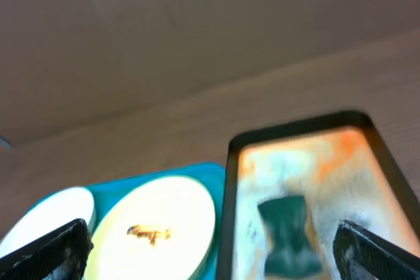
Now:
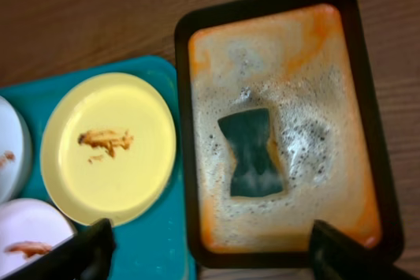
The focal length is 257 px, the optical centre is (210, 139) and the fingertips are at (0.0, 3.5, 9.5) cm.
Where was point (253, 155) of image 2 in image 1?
[290, 234]
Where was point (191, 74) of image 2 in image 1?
[239, 176]
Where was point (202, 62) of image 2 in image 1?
[249, 168]
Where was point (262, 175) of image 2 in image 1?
[299, 253]
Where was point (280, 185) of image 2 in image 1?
[319, 264]
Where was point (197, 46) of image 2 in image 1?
[245, 156]
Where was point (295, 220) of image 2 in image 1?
out of view
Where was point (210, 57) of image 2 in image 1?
[256, 164]
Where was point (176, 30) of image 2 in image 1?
[230, 143]
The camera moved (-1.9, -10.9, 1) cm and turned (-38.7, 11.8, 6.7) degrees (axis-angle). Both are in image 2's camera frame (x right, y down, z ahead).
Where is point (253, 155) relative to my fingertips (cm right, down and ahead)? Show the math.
Same point in image 1: (290, 234)
Lens distortion: small
With the camera's turn undone = (290, 234) rotated by (38.7, -11.8, -6.7) degrees = (233, 46)
Shift in y = 46 - 155 = -109 px
Pixels from centre = 46 - 139 = -93 px
Depth = (focal length · move down - pixels from centre · move ahead) / shift = (257 · (-10.9) - (-93) · 1) / (-109) = (-2801.3 - (-93)) / (-109) = -2708.3 / (-109) = 24.8 cm
Right of the camera = (x - centre x) · depth / focal length = (253 - 210) · 24.8 / 257 = 4.1 cm
Down from the camera = (y - centre y) · depth / focal length = (155 - 139) · 24.8 / 257 = 1.5 cm
From the fingertips = (right, down, depth) - fingertips = (4.1, 1.5, 24.8) - (0.0, 3.5, 9.5) = (4.1, -2.0, 15.3) cm
If I closed now, would that point be between the fingertips? no
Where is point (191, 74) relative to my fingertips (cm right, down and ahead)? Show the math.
Same point in image 1: (239, 176)
Lens distortion: small
With the camera's turn undone = (239, 176) rotated by (38.7, -11.8, -6.7) degrees = (177, -14)
Shift in y = -14 - 74 = -88 px
Pixels from centre = -14 - 139 = -153 px
Depth = (focal length · move down - pixels from centre · move ahead) / shift = (257 · (-10.9) - (-153) · 1) / (-88) = (-2801.3 - (-153)) / (-88) = -2648.3 / (-88) = 30.1 cm
Right of the camera = (x - centre x) · depth / focal length = (191 - 210) · 30.1 / 257 = -2.2 cm
Down from the camera = (y - centre y) · depth / focal length = (74 - 139) · 30.1 / 257 = -7.6 cm
From the fingertips = (right, down, depth) - fingertips = (-2.2, -7.6, 30.1) - (0.0, 3.5, 9.5) = (-2.2, -11.1, 20.6) cm
If I closed now, would that point be between the fingertips? no
